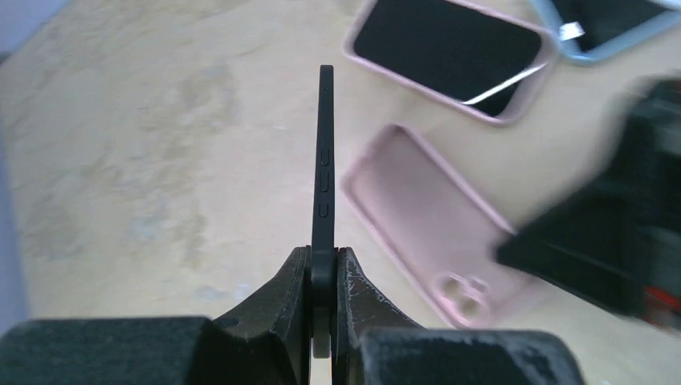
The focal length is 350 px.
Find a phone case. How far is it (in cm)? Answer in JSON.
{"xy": [438, 228], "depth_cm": 26.7}
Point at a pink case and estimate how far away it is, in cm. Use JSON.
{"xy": [540, 68], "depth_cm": 24.2}
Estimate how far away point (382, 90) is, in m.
0.292
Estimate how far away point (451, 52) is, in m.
0.263
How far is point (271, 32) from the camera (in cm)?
33.9
